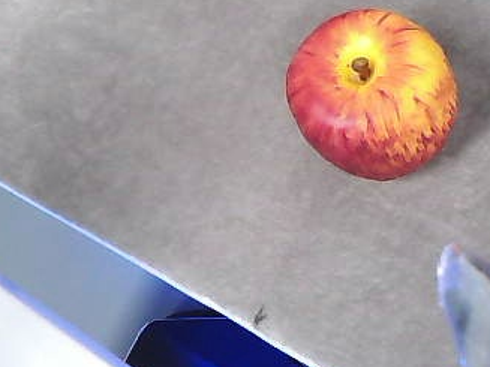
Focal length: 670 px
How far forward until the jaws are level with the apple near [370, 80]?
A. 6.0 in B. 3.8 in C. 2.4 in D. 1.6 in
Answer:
A. 6.0 in
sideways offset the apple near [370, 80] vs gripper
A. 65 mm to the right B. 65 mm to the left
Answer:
A. 65 mm to the right
